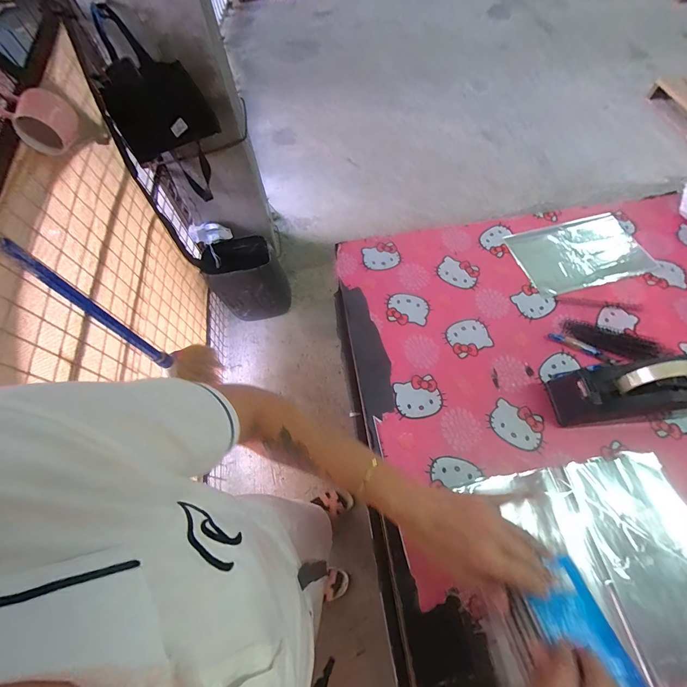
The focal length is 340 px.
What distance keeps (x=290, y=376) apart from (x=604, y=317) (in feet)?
4.076

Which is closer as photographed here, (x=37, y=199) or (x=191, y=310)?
(x=37, y=199)

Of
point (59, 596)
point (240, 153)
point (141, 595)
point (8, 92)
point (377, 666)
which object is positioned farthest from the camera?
point (240, 153)

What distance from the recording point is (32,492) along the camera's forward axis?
0.173 meters

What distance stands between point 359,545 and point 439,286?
105.9 cm

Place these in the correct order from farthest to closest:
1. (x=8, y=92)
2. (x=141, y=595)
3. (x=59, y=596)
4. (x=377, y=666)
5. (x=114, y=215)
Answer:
(x=377, y=666)
(x=114, y=215)
(x=8, y=92)
(x=141, y=595)
(x=59, y=596)

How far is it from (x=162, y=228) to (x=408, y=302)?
95.5 cm

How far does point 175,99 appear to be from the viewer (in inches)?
39.19

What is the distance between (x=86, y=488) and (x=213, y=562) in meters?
0.099

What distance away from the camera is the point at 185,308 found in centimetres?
131.3

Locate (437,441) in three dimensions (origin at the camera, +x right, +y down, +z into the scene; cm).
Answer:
(15.3, 15.9, 55.5)

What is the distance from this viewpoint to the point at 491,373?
60.8cm

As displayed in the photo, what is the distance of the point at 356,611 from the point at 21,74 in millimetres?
1733

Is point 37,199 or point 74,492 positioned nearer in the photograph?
point 74,492

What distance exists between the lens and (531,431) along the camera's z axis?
55.8 centimetres

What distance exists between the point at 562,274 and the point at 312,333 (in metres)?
1.195

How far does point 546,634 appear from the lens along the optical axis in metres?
0.312

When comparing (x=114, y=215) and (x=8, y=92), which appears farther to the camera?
(x=114, y=215)

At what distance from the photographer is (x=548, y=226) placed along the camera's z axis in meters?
0.765

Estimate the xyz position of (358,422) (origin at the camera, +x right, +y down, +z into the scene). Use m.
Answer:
(0.027, 0.142, 0.615)

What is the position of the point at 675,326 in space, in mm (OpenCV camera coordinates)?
(615, -31, 636)

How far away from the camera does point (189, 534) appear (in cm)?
23.6

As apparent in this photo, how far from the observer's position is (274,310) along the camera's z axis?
1698 millimetres
